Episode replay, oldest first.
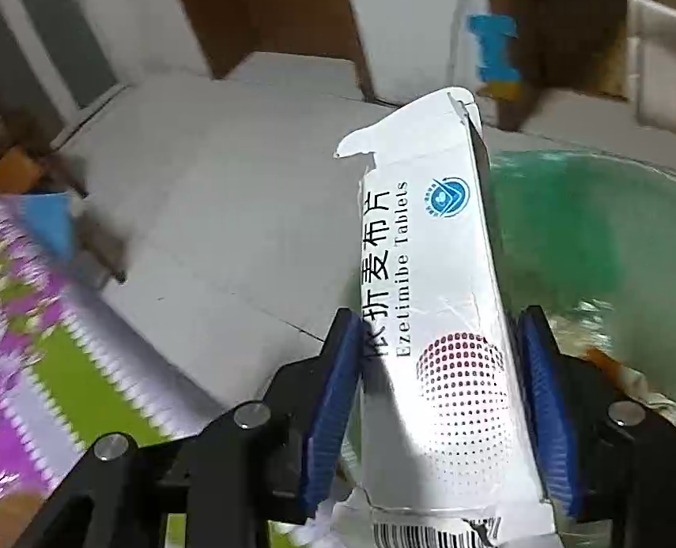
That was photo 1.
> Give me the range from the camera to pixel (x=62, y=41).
About 76.1 inches.
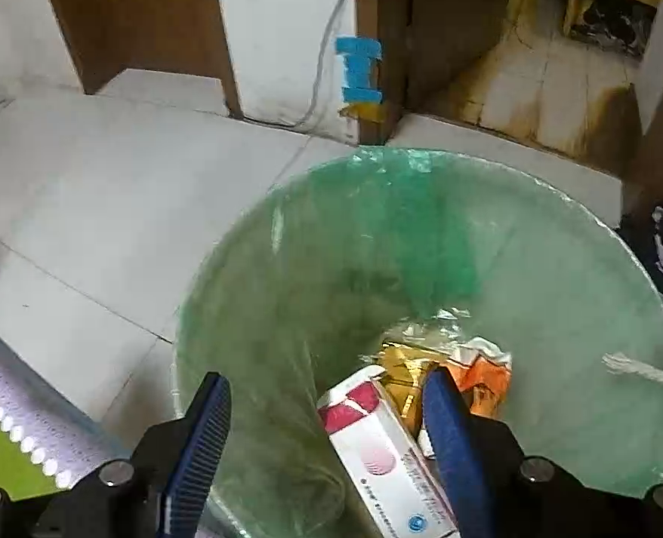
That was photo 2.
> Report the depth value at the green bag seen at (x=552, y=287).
Approximately 10.4 inches.
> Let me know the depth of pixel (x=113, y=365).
39.5 inches.
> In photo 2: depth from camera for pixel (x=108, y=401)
Maybe 37.4 inches.
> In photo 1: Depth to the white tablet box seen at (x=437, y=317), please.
4.3 inches, roughly.
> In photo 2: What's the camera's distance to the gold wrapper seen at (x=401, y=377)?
It's about 12.7 inches away.
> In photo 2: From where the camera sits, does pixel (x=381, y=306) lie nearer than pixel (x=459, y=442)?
no
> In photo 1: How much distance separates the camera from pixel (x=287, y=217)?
Looks like 54.1 inches.
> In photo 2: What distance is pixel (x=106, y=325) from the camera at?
Around 42.0 inches.
